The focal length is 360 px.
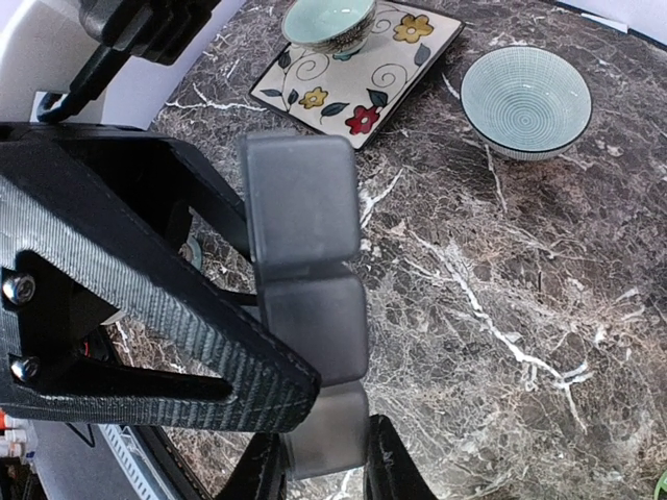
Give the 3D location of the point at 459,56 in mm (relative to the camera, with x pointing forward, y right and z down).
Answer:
(334, 149, -213)

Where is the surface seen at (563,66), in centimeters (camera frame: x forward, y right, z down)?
(22.8, 20.3, -15.6)

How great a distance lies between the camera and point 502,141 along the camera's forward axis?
0.268 meters

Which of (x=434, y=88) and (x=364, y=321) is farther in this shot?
(x=434, y=88)

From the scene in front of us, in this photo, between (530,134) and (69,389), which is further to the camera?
(530,134)

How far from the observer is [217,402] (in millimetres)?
68

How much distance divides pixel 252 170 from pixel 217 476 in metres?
0.391

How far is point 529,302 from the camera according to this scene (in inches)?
9.89

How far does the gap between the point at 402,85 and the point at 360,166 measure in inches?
3.84

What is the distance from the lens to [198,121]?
50.4 cm

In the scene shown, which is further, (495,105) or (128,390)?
(495,105)

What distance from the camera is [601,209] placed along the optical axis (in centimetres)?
23.8

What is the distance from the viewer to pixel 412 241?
31.0 centimetres

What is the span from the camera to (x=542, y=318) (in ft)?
0.799

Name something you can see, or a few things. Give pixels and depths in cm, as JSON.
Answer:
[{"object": "floral tray", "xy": [401, 63], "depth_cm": 35.3}, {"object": "small green cup", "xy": [330, 21], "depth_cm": 37.4}, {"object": "striped bowl", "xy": [526, 99], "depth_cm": 26.4}, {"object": "grey translucent pill organizer", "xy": [303, 208], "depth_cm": 7.1}]

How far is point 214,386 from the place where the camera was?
0.071 meters

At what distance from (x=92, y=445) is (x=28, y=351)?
52.0 cm

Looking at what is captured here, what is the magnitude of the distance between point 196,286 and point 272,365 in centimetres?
2.1
